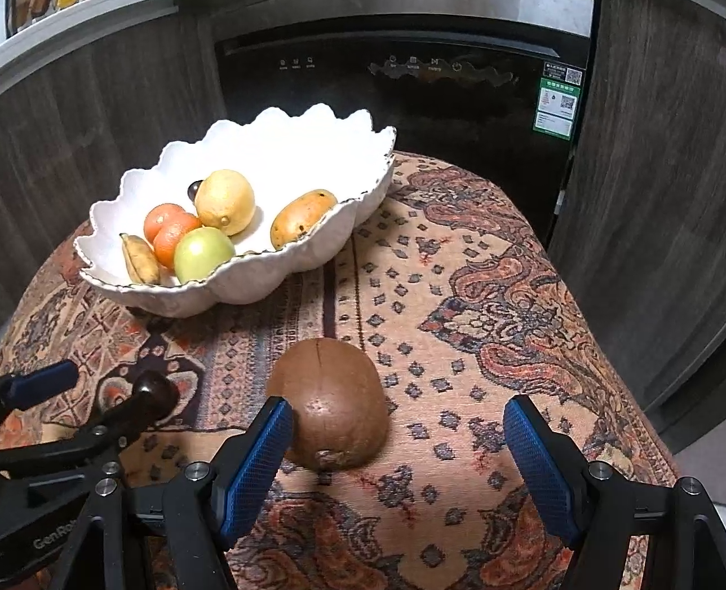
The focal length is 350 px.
Which one's nearer, pixel (444,432) or pixel (433,259)? It's pixel (444,432).
Is the brown kiwi at (330,409) nearer to the point the photo was taken from than pixel (311,295)? True or false? true
Distance, the brown kiwi at (330,409) to pixel (444,432)? 6.6 cm
checking depth order, pixel (225,260) or pixel (241,202) nearer the camera? Looks like pixel (225,260).
